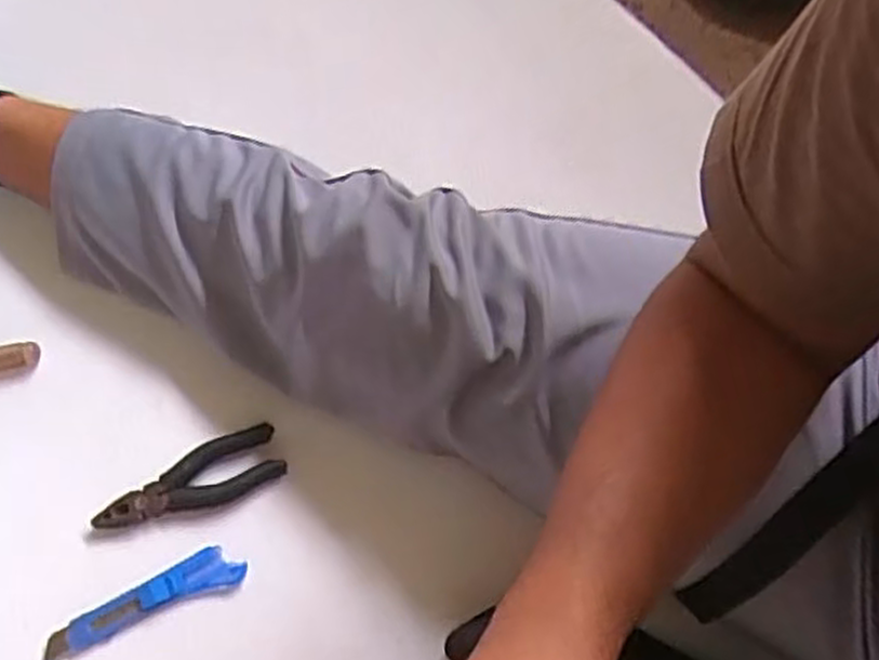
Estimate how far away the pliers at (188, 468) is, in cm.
65.3
